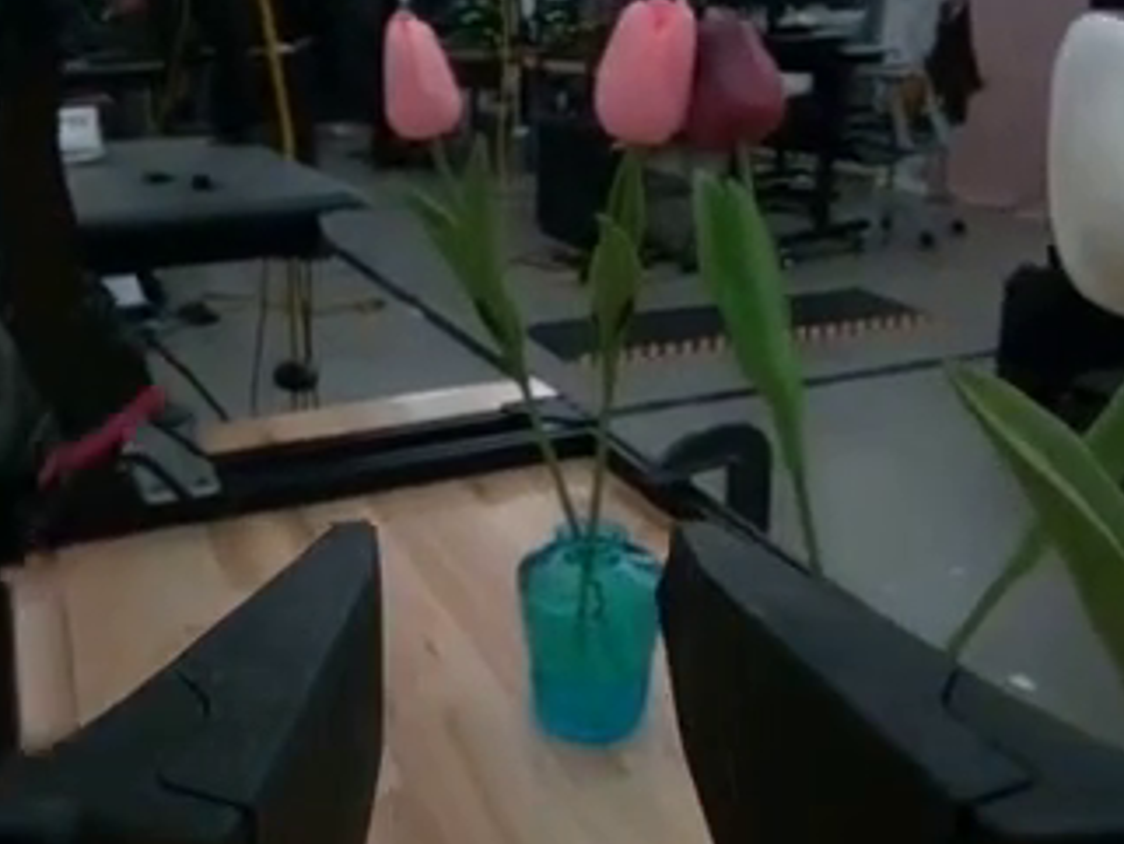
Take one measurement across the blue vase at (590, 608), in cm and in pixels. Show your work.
Real size: about 9.9 cm
Opposite edges: (590, 534), (590, 744)
Apparent size = 744 - 534 = 210 px
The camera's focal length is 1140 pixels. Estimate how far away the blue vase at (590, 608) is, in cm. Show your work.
Depth = focal length * real size / apparent size = 1140 * 9.9 / 210 = 53.7 cm
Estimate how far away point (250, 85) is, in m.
1.432
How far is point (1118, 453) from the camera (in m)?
0.294
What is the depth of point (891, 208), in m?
5.088
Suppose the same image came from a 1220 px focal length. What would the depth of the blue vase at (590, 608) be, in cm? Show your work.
Depth = focal length * real size / apparent size = 1220 * 9.9 / 210 = 57.5 cm
